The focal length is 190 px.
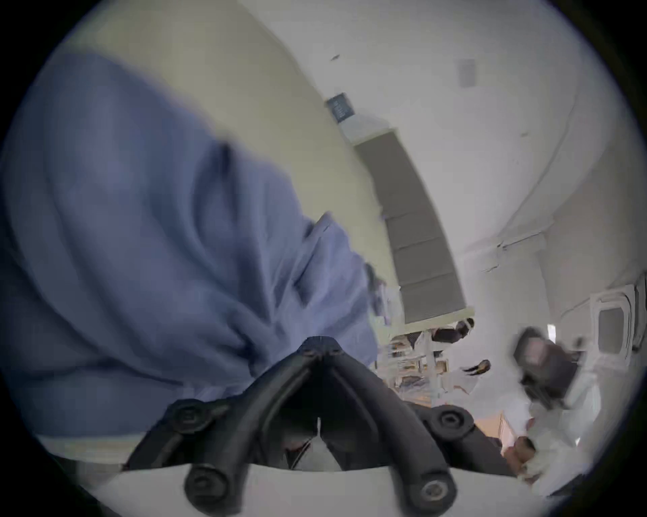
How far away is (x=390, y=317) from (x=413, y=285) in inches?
8.23

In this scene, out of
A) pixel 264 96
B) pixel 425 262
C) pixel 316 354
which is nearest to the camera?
pixel 316 354

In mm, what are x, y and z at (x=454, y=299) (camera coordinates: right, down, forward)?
(538, 165, 658)

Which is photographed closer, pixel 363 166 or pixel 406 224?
pixel 406 224

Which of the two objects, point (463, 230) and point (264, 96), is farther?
point (463, 230)

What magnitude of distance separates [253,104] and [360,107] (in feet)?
3.569

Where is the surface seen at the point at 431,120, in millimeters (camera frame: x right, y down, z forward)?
(765, -991, 979)

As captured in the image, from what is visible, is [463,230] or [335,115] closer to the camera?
[335,115]

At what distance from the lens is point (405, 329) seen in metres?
0.721

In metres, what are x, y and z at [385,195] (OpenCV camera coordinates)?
(0.317, -0.329, 0.915)

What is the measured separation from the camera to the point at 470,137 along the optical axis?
106.9cm

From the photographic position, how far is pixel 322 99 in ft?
2.754

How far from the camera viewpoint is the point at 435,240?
0.754 metres

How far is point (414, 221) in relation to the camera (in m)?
0.816

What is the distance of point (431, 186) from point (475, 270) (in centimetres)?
356.2

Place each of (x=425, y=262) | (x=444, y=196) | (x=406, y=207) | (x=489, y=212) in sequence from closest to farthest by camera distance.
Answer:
(x=425, y=262) → (x=406, y=207) → (x=444, y=196) → (x=489, y=212)

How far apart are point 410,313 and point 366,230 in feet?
1.343

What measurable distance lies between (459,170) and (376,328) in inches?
75.21

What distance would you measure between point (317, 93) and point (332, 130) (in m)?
0.346

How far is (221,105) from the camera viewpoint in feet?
0.427

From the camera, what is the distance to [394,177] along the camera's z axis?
927mm

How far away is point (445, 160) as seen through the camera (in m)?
1.351

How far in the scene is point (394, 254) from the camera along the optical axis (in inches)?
31.91
